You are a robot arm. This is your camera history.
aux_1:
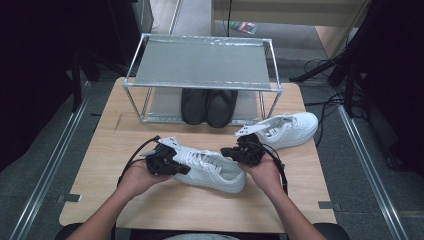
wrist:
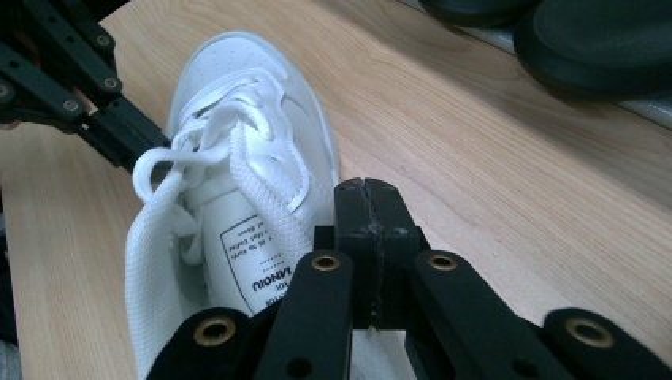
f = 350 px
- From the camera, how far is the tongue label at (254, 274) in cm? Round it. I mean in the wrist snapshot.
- 14 cm.
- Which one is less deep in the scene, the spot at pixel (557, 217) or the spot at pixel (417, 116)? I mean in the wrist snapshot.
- The spot at pixel (557, 217).
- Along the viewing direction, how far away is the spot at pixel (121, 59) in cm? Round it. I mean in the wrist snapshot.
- 35 cm.
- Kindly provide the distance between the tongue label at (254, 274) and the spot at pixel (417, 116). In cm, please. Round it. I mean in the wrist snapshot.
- 14 cm.
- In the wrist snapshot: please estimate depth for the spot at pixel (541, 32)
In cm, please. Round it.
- 18 cm.
